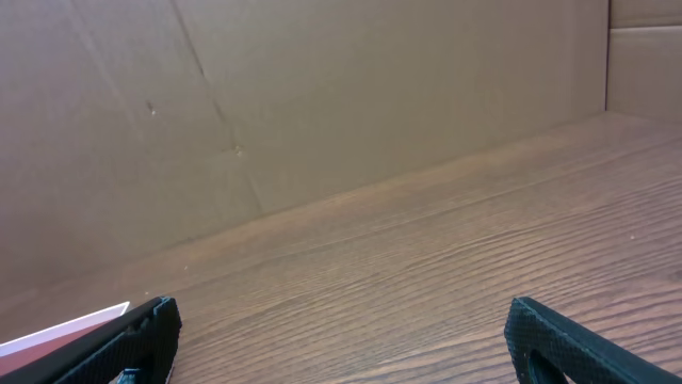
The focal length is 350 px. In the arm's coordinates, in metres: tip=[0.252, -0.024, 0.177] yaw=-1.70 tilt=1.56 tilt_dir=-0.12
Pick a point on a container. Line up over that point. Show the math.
Container: pixel (74, 322)
Going straight down, the gripper lands: below the picture
Gap right in the picture ≈ -0.304 m
Gap up in the picture ≈ 0.175 m
Picture right, in the arm's axes = (cos(yaw), sin(yaw)) = (cos(-1.70), sin(-1.70)) = (-0.129, -0.992)
Picture up, in the arm's axes = (-sin(yaw), cos(yaw)) = (0.992, -0.129)
Move = gap right × picture right + gap up × picture up = -0.304 × (-0.129, -0.992) + 0.175 × (0.992, -0.129) = (0.213, 0.279) m
New position = tip + move = (0.252, -0.024) + (0.213, 0.279) = (0.465, 0.255) m
Length of the move = √(0.213² + 0.279²) = 0.351 m
Lined up before moving (within 0.02 m)? 0.351 ≥ 0.02, so no
